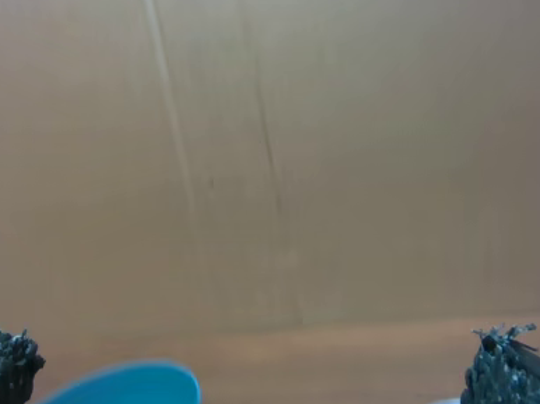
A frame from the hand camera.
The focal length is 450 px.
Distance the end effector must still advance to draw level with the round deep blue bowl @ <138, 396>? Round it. 24 cm forward.
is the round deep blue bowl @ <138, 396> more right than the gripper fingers Nope.
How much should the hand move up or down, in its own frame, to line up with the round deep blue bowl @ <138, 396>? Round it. 29 cm down.
